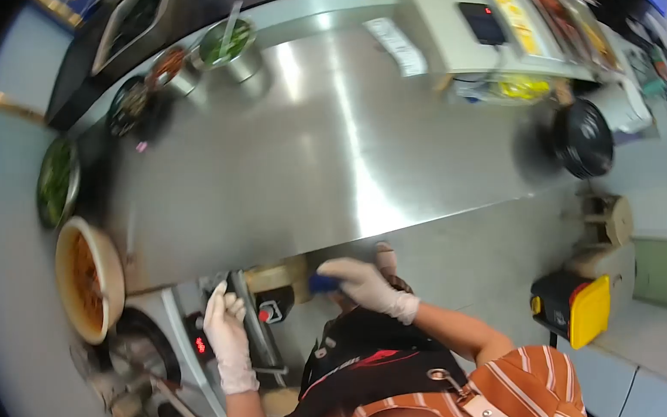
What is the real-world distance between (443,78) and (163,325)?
92.5 cm

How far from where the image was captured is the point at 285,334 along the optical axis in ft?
4.31

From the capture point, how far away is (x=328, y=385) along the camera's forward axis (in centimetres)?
29.5

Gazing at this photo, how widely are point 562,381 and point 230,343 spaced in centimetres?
44.8

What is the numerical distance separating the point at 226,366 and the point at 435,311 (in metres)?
0.37

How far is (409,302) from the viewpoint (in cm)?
41.9

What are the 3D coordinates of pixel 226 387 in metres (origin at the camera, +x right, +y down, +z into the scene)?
(-0.181, 0.276, 0.325)

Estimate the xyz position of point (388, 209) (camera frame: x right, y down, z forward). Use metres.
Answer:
(0.287, 0.007, 1.375)

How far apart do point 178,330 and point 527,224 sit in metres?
1.65

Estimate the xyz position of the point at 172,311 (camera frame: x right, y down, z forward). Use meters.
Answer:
(-0.432, 0.257, 0.562)

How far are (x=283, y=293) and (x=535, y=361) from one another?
104.1 centimetres

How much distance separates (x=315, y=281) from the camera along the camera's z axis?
1.596 ft

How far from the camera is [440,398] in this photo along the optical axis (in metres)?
0.20

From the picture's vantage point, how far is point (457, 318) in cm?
39.1

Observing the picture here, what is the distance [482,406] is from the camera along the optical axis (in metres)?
0.17

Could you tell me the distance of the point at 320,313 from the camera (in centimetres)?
125.7

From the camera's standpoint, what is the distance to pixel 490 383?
0.19m
